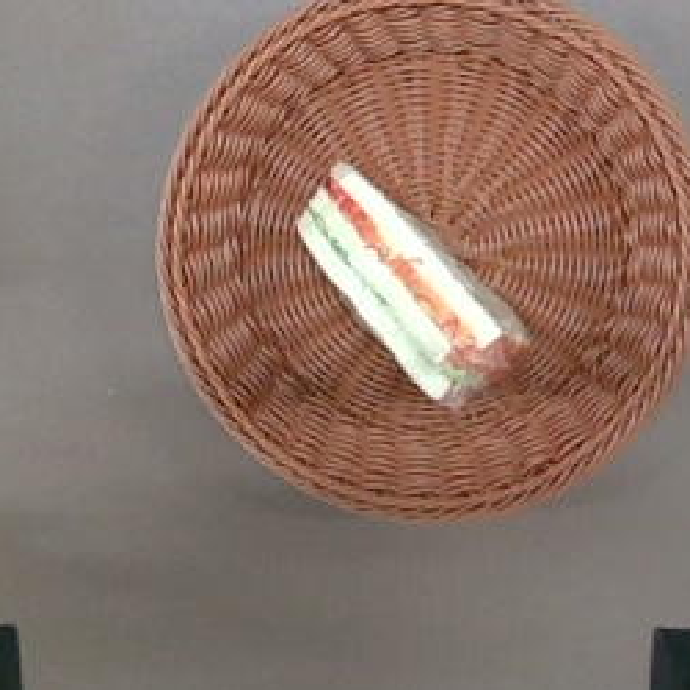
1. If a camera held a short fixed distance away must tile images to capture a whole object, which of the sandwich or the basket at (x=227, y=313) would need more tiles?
the basket
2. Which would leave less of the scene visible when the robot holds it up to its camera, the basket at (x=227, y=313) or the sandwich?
the basket
